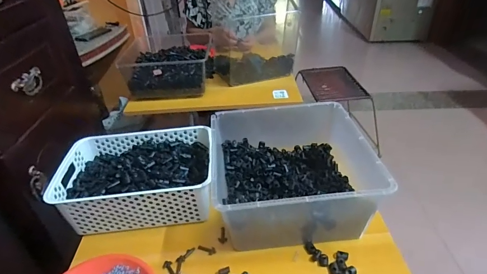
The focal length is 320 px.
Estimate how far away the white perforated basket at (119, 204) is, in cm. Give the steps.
Opposite edges: (43, 193), (211, 176)
True size: about 36.0 cm
Apparent size = sqrt((211 - 43)^2 + (193 - 176)^2) = 169 px
Depth = focal length * true size / apparent size = 320 * 36.0 / 169 = 68.2 cm
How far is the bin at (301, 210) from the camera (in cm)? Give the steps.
Opposite edges: (212, 182), (397, 184)
True size: about 37.5 cm
Apparent size = sqrt((397 - 212)^2 + (184 - 182)^2) = 185 px
Depth = focal length * true size / apparent size = 320 * 37.5 / 185 = 64.9 cm
